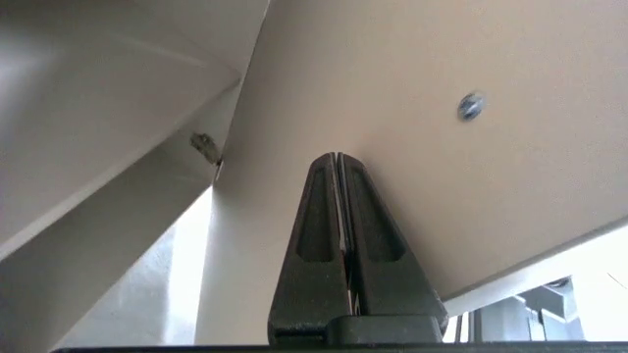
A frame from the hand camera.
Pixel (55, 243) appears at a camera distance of 18.9 in.
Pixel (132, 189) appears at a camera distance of 22.8 in.
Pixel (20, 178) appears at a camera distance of 10.4 in.
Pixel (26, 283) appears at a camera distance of 17.2 in.
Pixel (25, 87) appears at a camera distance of 12.0 in.
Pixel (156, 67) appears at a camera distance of 15.9 in.
